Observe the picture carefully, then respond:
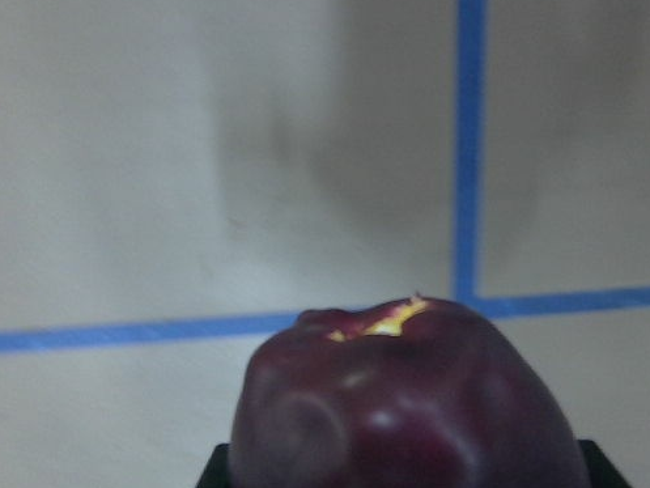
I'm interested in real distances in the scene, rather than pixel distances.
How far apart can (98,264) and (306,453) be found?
0.415 feet

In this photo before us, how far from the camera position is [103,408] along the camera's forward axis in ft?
0.842

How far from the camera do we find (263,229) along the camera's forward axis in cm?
22.8

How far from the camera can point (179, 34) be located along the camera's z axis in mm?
202

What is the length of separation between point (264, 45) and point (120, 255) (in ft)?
0.310

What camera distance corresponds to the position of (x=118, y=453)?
26.5 centimetres

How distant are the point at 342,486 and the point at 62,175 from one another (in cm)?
14.9

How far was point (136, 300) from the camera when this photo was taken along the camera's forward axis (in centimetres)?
23.8

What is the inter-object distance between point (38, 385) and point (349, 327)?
15.2 cm

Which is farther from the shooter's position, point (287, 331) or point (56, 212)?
point (56, 212)

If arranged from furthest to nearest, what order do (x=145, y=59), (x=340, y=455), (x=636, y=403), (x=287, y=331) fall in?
(x=636, y=403), (x=145, y=59), (x=287, y=331), (x=340, y=455)

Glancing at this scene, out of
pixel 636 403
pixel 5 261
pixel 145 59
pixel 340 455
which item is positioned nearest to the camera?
pixel 340 455

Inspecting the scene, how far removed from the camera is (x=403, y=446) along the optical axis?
0.139 metres

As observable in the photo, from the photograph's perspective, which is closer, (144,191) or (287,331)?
(287,331)

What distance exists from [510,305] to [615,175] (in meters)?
0.064

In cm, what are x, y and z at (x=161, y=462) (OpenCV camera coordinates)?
(-7.1, 9.5, 26.8)

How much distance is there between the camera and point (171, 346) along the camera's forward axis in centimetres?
24.6

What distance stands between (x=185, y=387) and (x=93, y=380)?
3.7cm

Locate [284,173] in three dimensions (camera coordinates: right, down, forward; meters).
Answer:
(-0.015, -0.025, 0.220)

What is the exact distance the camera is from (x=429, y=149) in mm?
217

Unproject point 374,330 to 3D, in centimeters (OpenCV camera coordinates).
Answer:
(1.4, 2.4, 16.6)

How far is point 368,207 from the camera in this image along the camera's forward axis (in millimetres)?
225
